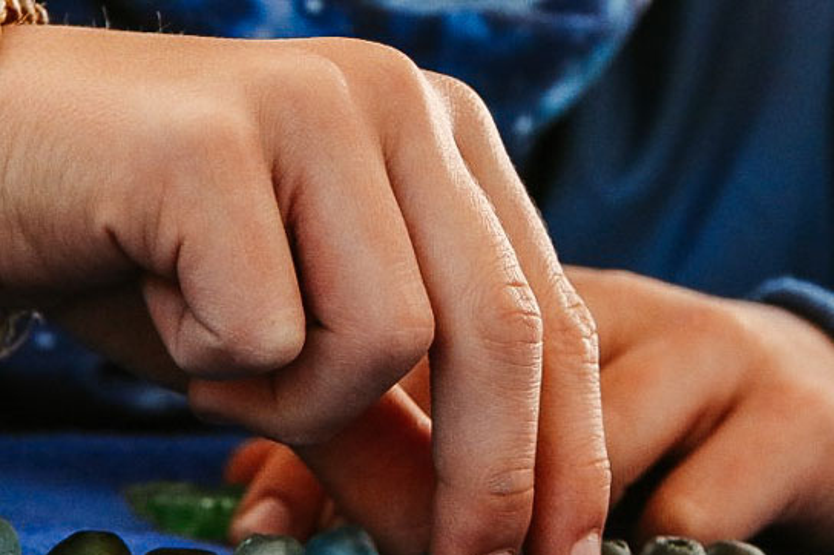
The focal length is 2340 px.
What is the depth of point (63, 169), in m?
0.282
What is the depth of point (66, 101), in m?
0.283
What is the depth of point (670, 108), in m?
0.471
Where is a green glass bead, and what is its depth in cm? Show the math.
Position in the image: (186, 508)
Edge pixels: (126, 499), (233, 514)
Apparent size = √((233 - 126)² + (514 - 499)²) = 108 px
True size ≈ 1.6 cm
Depth = focal length · true size / apparent size = 2340 · 1.6 / 108 = 34.7 cm
